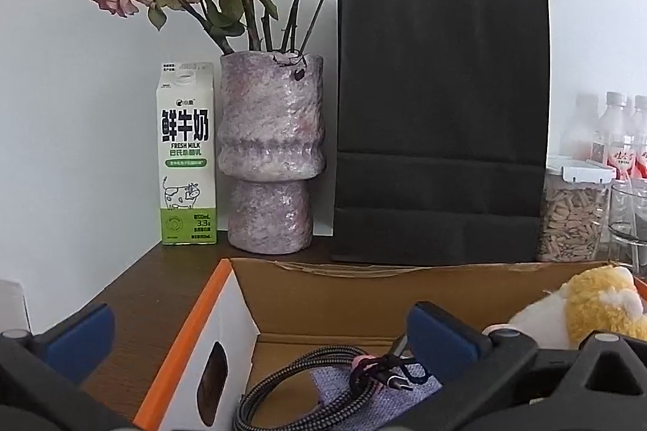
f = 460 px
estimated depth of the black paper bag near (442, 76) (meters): 0.486
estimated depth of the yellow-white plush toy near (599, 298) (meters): 0.213
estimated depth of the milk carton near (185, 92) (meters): 0.557
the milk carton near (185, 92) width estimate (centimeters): 7.0
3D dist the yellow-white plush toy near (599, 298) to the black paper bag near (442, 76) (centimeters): 33.6
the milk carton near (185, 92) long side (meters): 0.233
